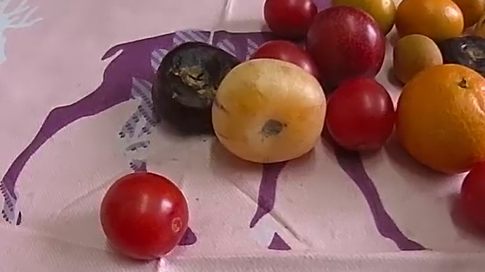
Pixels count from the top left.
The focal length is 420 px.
If fog creeps into the image from the top edge, which of the orange @ <448, 109> or the red tomato @ <146, 213> is swallowed first?

the orange

In Hebrew reading order, which of the orange @ <448, 109> or the red tomato @ <146, 213> would be read first?

the orange

After turning the printed photo 180 degrees, which side of the orange @ <448, 109> is the red tomato @ <146, 213> on, right or left?

right

